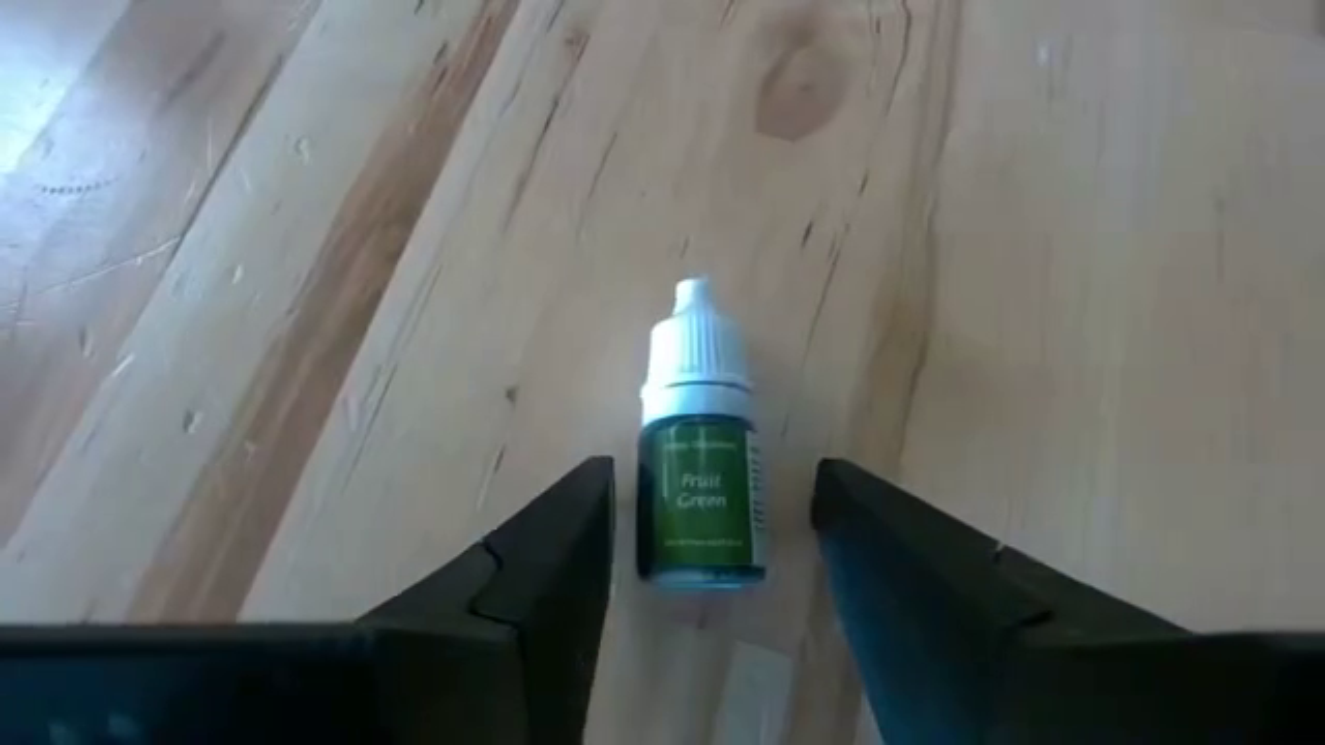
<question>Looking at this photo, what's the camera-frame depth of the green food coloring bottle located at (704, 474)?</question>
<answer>around 94mm</answer>
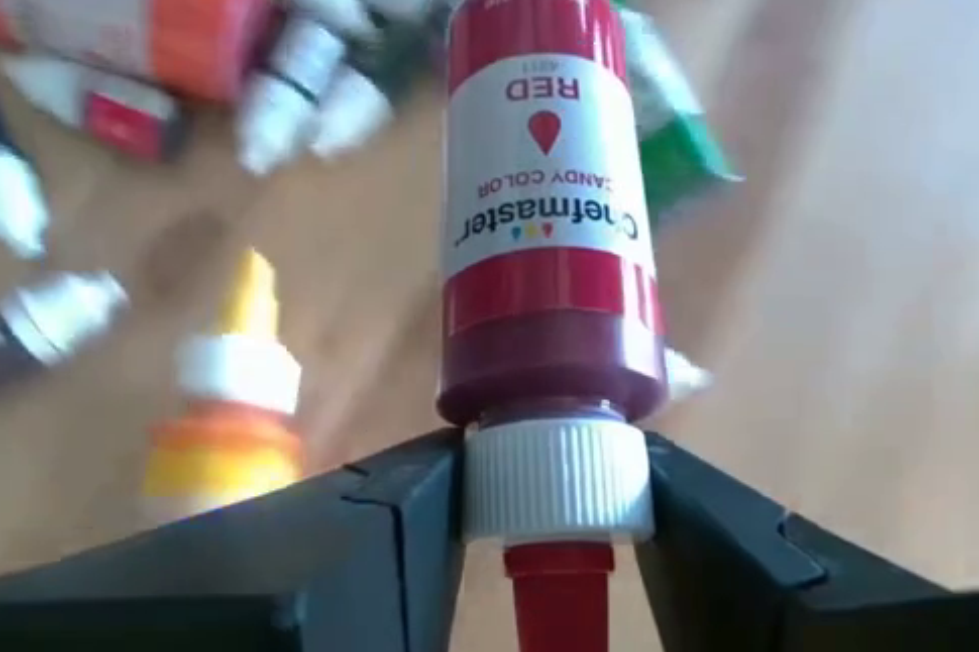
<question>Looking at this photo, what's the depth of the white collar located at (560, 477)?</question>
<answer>around 85mm</answer>
